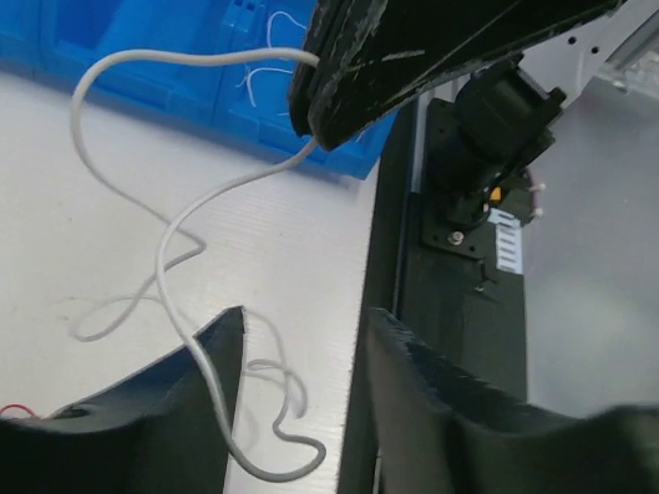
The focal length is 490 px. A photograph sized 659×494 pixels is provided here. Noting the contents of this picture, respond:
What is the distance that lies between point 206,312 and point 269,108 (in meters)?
0.228

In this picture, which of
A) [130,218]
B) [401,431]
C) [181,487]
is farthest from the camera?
[130,218]

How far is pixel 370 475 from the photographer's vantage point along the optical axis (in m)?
0.381

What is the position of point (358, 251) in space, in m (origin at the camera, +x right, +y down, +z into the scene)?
(0.027, 0.005, 0.466)

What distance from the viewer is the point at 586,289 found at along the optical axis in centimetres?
52.4

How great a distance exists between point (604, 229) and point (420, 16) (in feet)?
1.833

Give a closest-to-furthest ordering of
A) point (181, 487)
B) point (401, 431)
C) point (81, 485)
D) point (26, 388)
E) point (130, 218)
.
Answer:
1. point (81, 485)
2. point (181, 487)
3. point (401, 431)
4. point (26, 388)
5. point (130, 218)

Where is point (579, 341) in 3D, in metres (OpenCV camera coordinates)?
(0.249, 0.095, 0.492)

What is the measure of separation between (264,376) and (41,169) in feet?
0.851

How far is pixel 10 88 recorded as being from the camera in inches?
17.04

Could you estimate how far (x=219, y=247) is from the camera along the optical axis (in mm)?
426

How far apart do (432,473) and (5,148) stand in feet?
1.509

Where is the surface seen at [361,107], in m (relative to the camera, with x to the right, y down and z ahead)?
(0.007, -0.031, 0.111)

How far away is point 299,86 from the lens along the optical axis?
0.370 ft

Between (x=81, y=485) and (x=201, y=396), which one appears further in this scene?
(x=201, y=396)

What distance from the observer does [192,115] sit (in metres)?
0.441

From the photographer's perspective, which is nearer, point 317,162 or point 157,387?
point 157,387

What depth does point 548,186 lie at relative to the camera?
1.899ft

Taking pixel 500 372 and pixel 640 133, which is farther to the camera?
pixel 640 133

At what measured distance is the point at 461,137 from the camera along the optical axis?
47.5cm

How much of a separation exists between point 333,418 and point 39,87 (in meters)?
0.397

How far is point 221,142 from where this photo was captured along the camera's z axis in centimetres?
47.4

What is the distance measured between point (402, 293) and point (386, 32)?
14.67 inches
